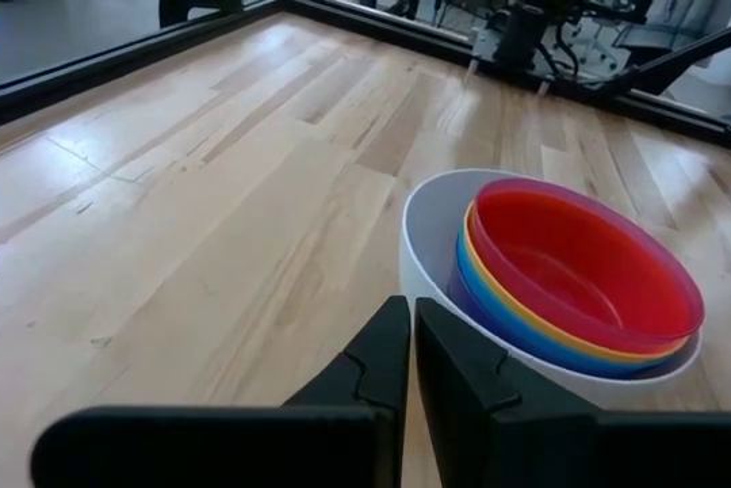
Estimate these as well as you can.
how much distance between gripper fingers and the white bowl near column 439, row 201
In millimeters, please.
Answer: 161
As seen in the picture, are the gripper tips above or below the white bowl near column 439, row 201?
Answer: below
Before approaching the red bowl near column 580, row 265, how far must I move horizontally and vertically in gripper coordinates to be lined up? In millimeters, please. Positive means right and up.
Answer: (116, -46)
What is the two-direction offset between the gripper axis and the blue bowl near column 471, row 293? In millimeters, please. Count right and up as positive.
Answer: (35, -33)
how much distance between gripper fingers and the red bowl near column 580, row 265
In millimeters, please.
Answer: 199
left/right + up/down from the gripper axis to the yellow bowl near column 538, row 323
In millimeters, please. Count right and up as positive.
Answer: (58, -37)
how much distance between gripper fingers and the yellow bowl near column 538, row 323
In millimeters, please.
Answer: 96
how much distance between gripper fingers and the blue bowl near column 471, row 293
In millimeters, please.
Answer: 100
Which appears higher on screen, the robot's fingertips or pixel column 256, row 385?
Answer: the robot's fingertips
